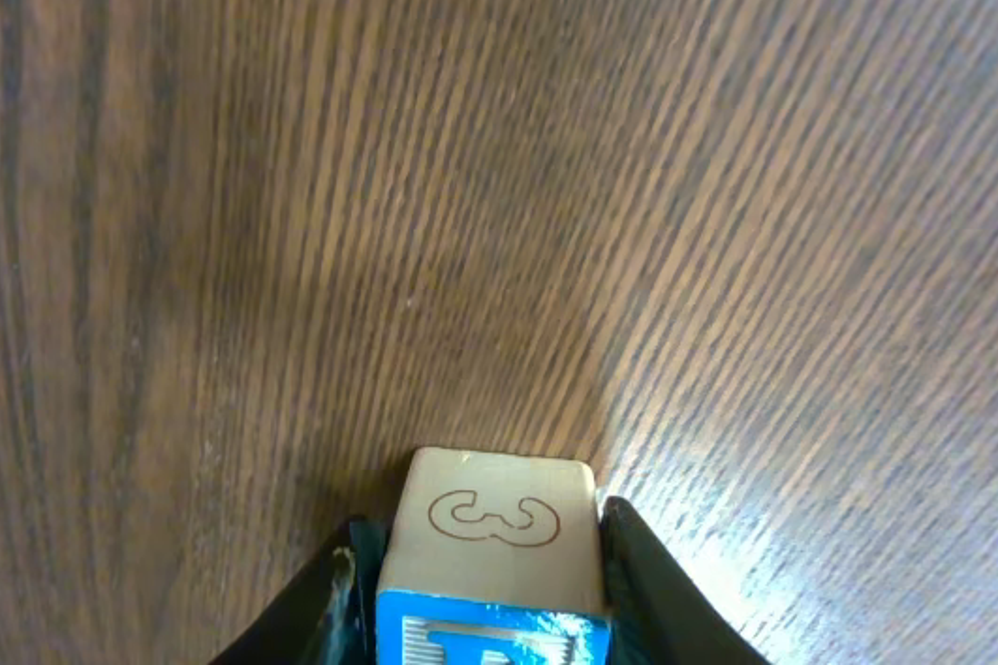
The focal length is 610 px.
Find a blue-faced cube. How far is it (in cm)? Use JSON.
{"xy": [493, 568], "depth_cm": 8.0}
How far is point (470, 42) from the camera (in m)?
0.074
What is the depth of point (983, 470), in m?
0.093
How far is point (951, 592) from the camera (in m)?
0.104
